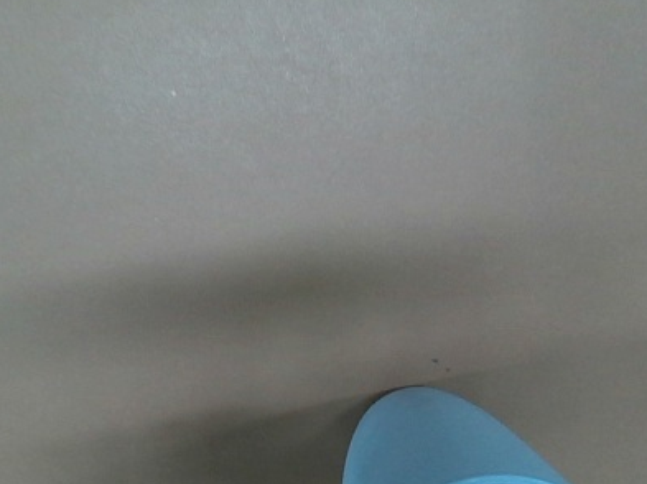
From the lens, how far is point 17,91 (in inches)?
9.06

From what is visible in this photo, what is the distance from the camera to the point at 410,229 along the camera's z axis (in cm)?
24.8

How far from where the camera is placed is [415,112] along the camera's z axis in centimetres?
24.1

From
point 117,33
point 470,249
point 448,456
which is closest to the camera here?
point 448,456

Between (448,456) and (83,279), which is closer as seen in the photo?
(448,456)

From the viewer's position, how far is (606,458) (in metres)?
0.268

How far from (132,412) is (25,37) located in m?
0.146

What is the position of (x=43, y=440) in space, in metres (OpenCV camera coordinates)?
(-0.114, 0.081, 0.250)

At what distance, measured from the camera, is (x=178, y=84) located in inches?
9.20

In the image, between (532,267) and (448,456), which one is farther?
(532,267)

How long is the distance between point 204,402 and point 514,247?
137 mm

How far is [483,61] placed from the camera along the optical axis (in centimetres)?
24.0

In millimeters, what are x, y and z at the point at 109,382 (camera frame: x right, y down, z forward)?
(-85, 56, 248)

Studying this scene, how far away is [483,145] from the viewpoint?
0.803 feet

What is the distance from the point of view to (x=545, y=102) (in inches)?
9.61

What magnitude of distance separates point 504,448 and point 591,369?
0.090 metres

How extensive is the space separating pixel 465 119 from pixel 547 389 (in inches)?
4.52

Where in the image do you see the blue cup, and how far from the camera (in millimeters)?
(432, 465), 178 millimeters
